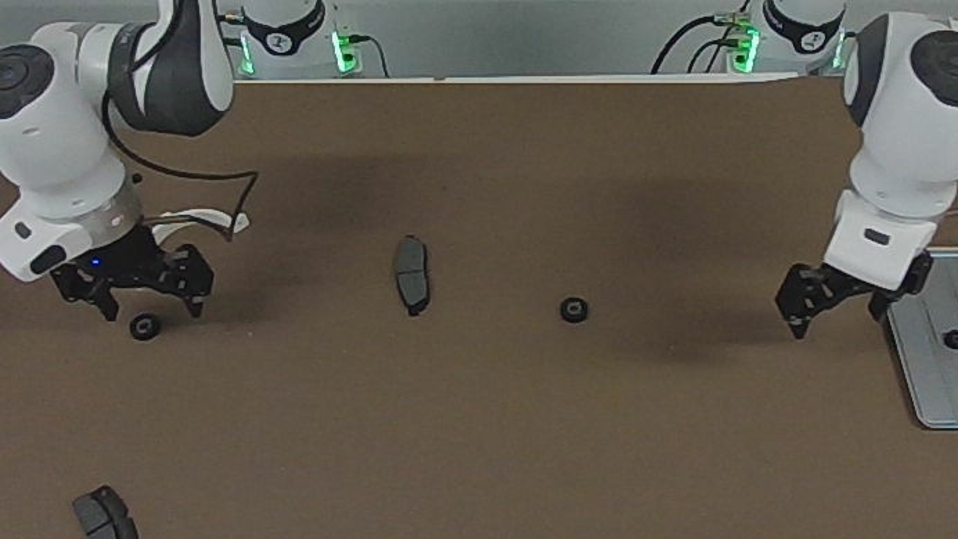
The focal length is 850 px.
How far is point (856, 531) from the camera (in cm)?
86.8
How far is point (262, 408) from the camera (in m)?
0.934
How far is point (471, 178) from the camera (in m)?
1.138
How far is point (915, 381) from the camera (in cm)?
95.9
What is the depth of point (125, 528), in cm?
85.3
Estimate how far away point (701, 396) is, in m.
0.954
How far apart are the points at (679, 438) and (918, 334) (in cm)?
31.8
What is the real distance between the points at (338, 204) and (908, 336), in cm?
72.4
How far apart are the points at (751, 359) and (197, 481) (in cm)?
61.9
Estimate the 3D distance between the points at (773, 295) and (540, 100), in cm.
43.5
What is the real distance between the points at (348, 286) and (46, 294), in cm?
35.7
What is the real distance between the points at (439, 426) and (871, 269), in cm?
48.1
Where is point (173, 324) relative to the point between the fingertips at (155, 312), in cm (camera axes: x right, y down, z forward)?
-0.3, 1.9, 5.0
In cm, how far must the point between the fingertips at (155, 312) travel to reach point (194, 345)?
6.2
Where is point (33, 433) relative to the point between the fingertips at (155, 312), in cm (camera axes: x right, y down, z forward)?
-11.7, 12.7, -2.9
